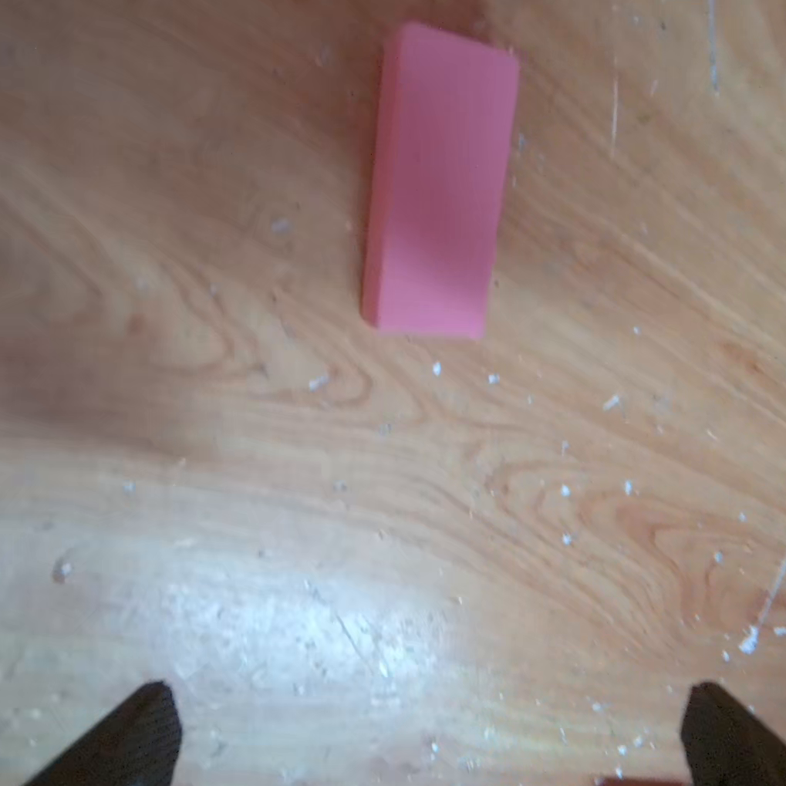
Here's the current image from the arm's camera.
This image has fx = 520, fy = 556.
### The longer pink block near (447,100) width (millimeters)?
31 millimeters

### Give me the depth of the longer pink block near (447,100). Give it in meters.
0.114 meters

